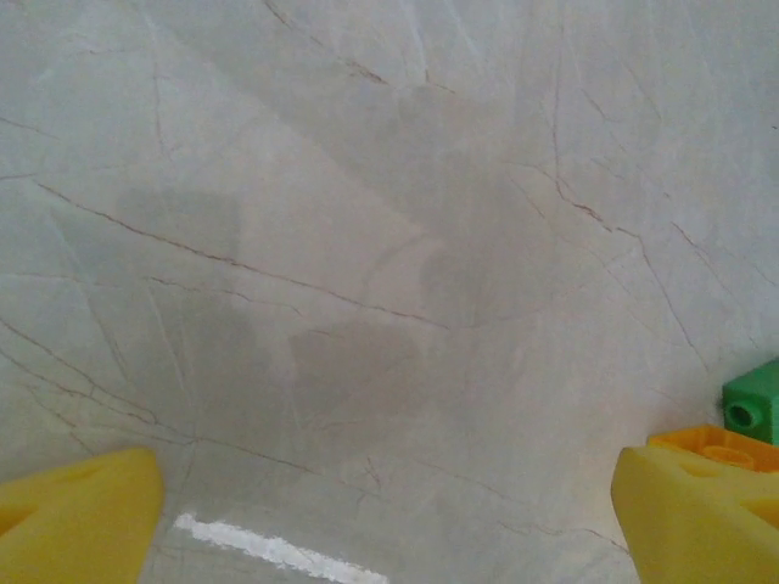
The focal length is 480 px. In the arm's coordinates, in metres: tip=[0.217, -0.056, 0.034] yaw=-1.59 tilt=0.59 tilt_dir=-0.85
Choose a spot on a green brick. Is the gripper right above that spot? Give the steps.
Green brick: pixel (750, 396)
Where the gripper would land: (347, 440)
Error right in the image ≈ 0.140 m
Error up in the image ≈ -0.004 m
Image right, in the arm's axes = (cos(yaw), sin(yaw)) = (cos(-1.59), sin(-1.59)) = (-0.019, -1.000)
Image up, in the arm's axes = (-sin(yaw), cos(yaw)) = (1.000, -0.019)
Move = error right × image right + error up × image up = 0.140 × (-0.019, -1.000) + (-0.004) × (1.000, -0.019) = (-0.007, -0.140) m
Target = tip + move = (0.217, -0.056) + (-0.007, -0.140) = (0.210, -0.196) m
Length of the move = √((-0.007)² + (-0.140)²) = 0.140 m
Lined up (within 0.02 m)? 0.140 ≥ 0.02, so no
